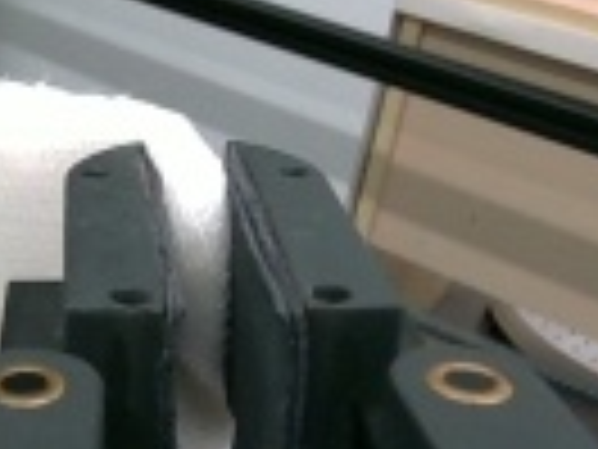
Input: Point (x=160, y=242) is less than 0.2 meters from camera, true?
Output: yes
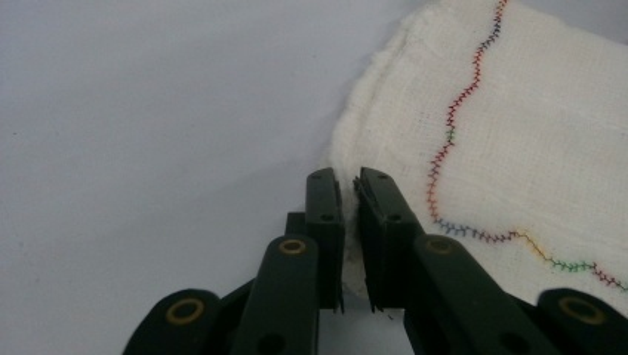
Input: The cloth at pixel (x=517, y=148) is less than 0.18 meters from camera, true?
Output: yes
